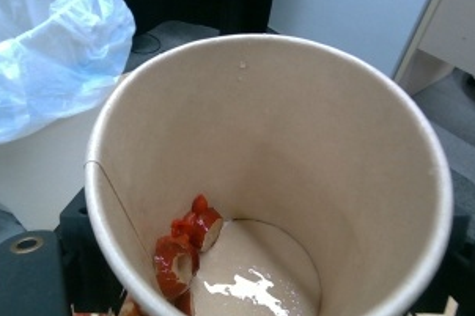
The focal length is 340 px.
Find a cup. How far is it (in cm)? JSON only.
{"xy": [271, 183], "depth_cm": 14.3}
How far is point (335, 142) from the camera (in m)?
0.103
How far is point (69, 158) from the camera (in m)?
0.374
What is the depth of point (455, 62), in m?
1.233
